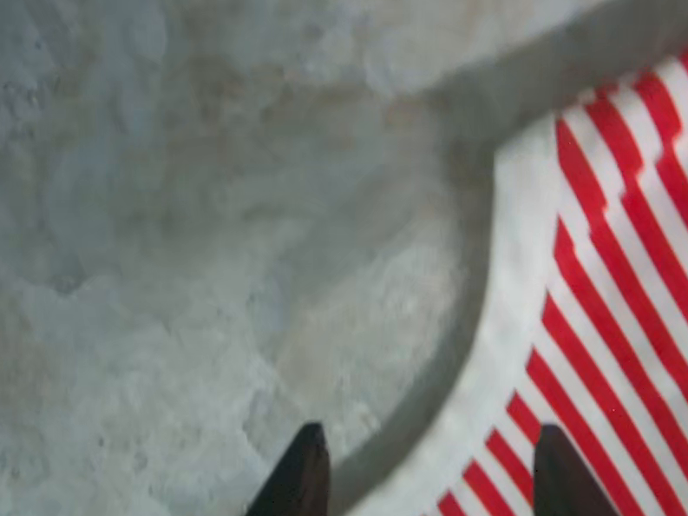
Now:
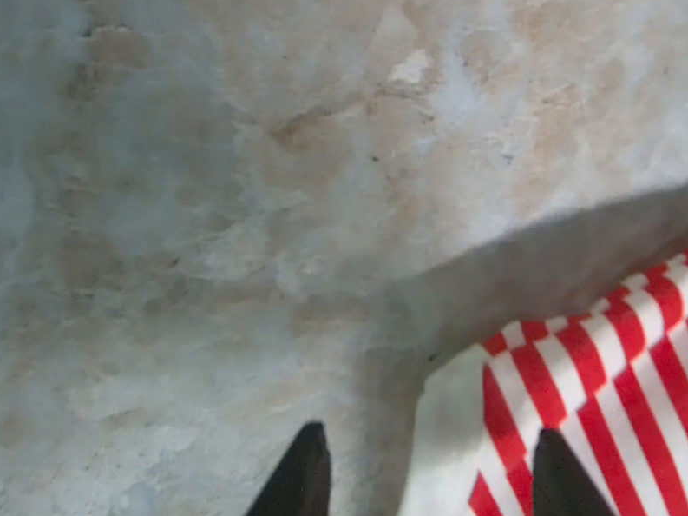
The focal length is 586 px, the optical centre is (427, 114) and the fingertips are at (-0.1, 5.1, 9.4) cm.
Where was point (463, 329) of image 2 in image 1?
[539, 110]
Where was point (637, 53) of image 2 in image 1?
out of view
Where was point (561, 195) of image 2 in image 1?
out of view
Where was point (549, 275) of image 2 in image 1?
[621, 54]
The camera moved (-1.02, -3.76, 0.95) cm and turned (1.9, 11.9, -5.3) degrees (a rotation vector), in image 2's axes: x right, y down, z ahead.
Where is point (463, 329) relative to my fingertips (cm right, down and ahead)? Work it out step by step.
Same point in image 1: (539, 110)
Lens distortion: small, but non-square pixels can throw off triangulation
Depth ≈ 12.5 cm
Right of the camera ≈ 0.8 cm
Down from the camera ≈ 4.3 cm
Offset = (right, down, depth) − fingertips = (0.8, 4.3, 12.5) − (-0.1, 5.1, 9.4) = (0.9, -0.8, 3.1) cm
If I closed now, would that point be between the fingertips? no
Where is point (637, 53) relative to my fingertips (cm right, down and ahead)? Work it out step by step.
Same point in image 1: out of view, so can't triangulate
Depth ≈ 12.0 cm
Right of the camera = (x − centre x) × depth ÷ focal length = (637 − 427) × 12.0 ÷ 586 = 4.3 cm
Down from the camera = (y − centre y) × depth ÷ focal length = (53 − 114) × 12.0 ÷ 586 = -1.2 cm
Offset = (right, down, depth) − fingertips = (4.3, -1.2, 12.0) − (-0.1, 5.1, 9.4) = (4.4, -6.3, 2.6) cm
If I closed now, would that point be between the fingertips? no
